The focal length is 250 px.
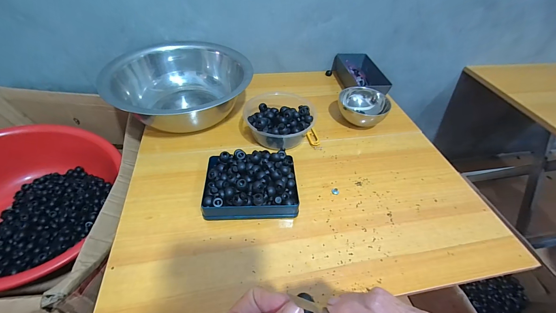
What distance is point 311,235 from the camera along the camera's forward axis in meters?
0.370

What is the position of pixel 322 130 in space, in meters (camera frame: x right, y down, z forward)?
(0.098, -0.057, 0.543)

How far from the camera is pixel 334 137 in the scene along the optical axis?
528 mm

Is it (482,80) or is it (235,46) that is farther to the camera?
(482,80)

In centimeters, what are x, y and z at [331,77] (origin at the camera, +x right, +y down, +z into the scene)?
(15.4, -23.0, 71.6)

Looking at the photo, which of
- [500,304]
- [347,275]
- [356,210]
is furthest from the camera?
[500,304]

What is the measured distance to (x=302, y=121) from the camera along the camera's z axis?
18.77 inches

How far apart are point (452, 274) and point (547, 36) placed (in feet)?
3.125

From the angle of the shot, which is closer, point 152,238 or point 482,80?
point 152,238

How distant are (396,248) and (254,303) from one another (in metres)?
0.245

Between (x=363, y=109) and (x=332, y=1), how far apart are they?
0.904 ft

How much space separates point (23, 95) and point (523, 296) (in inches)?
55.51

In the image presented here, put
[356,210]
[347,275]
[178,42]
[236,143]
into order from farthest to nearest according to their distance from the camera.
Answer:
[178,42] > [236,143] > [356,210] > [347,275]

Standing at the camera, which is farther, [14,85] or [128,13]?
[14,85]

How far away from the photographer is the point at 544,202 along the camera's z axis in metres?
1.054

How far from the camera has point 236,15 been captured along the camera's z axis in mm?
587

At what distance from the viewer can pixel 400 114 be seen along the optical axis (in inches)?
23.83

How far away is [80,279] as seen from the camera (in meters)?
0.366

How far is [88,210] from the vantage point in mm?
542

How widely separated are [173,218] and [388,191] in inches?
14.24

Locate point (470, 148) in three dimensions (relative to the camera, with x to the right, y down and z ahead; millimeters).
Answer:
(906, -39, 1164)

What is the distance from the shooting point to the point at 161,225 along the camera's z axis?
37.0 cm

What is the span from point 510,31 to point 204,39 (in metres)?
0.915
